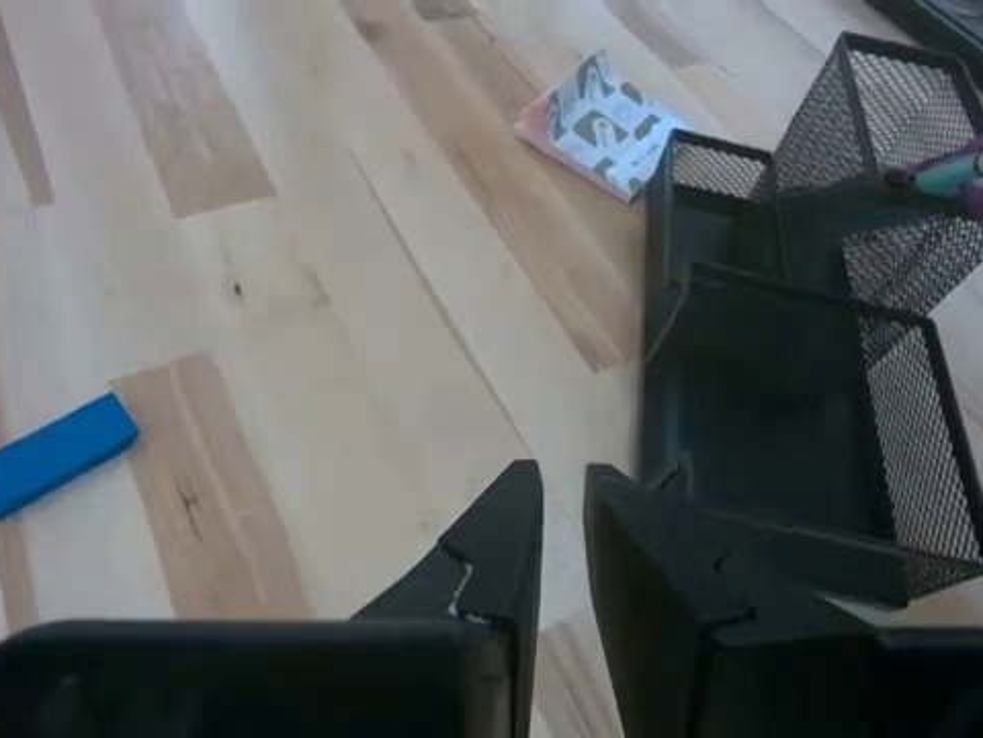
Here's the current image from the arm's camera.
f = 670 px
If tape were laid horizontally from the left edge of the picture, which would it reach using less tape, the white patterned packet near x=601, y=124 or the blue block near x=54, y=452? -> the blue block
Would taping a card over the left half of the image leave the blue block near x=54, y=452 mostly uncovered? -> no
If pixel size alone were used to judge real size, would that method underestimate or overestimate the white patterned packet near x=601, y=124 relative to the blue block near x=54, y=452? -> underestimate
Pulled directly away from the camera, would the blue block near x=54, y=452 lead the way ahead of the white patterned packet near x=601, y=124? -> no
